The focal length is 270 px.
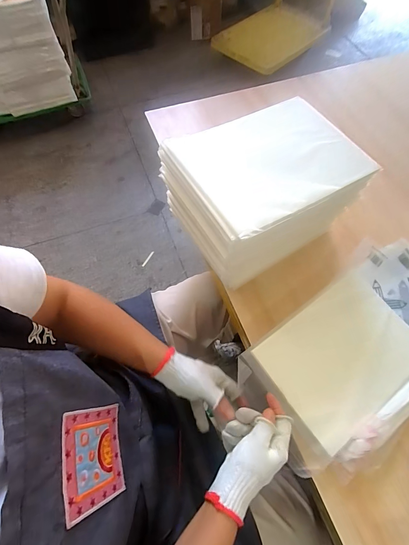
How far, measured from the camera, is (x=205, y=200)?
35.5cm

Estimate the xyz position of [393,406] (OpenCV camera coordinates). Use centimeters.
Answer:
(29.0, 20.7, 42.3)

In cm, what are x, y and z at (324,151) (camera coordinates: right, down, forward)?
(18.0, -18.1, 41.2)

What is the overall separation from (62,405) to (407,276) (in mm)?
599

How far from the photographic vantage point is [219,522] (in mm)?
307

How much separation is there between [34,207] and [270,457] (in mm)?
1736

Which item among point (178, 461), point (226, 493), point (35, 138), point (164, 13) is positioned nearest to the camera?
point (226, 493)

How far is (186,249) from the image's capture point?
1497mm

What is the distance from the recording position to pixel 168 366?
413 mm

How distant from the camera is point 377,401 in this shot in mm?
429

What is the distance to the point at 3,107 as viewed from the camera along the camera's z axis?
154.8cm

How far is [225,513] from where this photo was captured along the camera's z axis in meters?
0.31

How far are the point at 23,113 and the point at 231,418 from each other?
2032mm

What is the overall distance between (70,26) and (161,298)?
7.388 ft

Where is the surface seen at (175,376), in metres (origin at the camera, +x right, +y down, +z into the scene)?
(-0.044, 0.156, 0.411)

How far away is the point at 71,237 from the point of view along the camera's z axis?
1524 mm

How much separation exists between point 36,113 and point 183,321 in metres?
1.84

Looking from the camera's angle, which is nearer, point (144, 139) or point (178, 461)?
point (178, 461)

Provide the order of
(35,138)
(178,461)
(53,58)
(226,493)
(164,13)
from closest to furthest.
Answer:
1. (226,493)
2. (178,461)
3. (53,58)
4. (35,138)
5. (164,13)

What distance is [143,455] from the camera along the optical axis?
14.63 inches

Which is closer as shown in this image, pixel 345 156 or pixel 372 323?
pixel 345 156

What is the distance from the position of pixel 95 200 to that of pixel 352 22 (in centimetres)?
229.8
